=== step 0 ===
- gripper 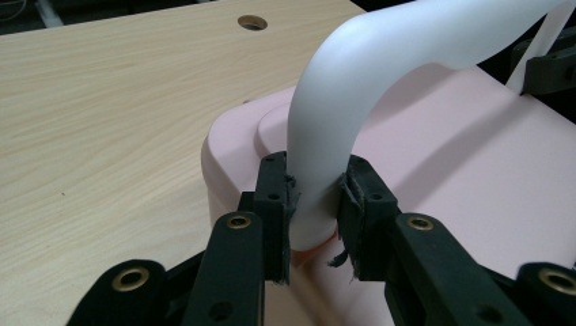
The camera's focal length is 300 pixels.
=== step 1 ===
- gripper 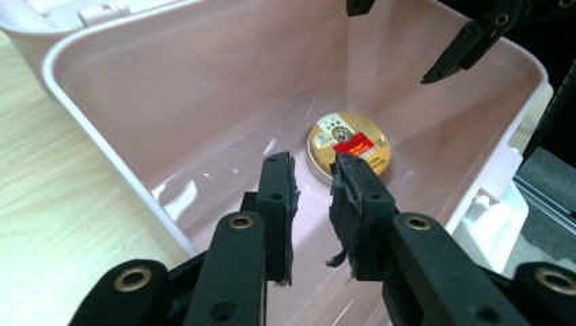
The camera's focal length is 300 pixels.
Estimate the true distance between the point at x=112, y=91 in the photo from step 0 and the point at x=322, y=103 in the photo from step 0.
34.3 cm

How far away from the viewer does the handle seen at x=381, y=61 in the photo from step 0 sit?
7.8 cm

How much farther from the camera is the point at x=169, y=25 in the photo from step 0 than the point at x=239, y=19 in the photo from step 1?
25.3 cm

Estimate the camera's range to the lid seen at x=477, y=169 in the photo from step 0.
16.6 cm

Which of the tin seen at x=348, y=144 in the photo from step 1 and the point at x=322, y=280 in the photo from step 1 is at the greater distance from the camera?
the tin seen at x=348, y=144 in the photo from step 1

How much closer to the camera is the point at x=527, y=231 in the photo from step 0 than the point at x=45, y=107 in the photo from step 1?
10.6 cm

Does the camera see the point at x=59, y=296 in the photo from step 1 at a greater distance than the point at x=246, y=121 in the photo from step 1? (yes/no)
no

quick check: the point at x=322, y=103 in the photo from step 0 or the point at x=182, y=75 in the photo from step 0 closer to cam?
the point at x=322, y=103 in the photo from step 0

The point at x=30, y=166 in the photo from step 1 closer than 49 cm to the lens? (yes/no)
yes

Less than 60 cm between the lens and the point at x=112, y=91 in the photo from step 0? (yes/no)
yes

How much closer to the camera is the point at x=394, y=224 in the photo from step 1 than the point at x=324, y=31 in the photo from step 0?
44.0 cm

